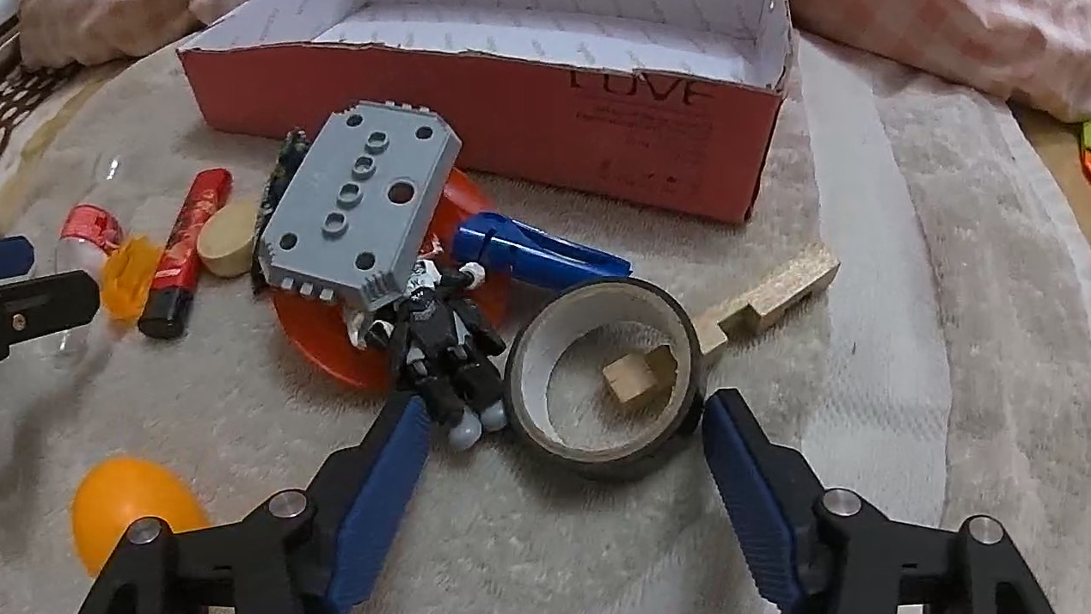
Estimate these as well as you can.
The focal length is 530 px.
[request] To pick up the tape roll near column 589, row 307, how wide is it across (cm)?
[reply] 4.7cm
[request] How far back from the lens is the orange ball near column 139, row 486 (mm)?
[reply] 84mm
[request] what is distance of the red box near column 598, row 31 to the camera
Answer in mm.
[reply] 278mm
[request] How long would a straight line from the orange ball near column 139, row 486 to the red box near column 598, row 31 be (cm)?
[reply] 29.1cm
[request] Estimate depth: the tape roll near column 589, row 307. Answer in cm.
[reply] 13.3cm
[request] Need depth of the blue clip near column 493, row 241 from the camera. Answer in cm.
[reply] 14.0cm
